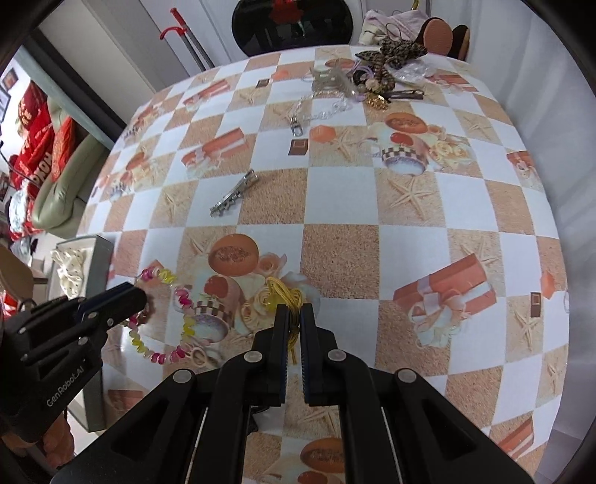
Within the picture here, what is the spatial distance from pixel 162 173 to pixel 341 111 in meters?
0.257

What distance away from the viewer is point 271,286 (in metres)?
0.136

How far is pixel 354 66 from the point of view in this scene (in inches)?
10.40

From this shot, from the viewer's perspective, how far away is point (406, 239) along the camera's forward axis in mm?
179

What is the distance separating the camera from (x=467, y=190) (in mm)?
177

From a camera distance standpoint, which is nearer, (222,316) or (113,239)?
(222,316)

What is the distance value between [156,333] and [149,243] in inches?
4.30

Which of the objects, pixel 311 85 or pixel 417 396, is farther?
pixel 311 85

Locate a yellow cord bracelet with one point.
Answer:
(285,298)

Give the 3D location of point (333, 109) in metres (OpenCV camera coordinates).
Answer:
(0.052, -0.180, 0.242)

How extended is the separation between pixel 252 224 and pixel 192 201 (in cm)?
9.0

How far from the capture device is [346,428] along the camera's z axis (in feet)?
0.142

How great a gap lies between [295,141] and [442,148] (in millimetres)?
169

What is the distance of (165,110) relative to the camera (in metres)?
0.344

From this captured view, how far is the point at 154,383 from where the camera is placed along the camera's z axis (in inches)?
7.36

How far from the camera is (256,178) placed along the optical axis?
231 millimetres

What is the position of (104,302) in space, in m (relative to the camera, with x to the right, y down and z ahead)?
(-0.128, 0.033, 0.115)

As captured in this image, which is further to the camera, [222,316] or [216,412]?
[222,316]
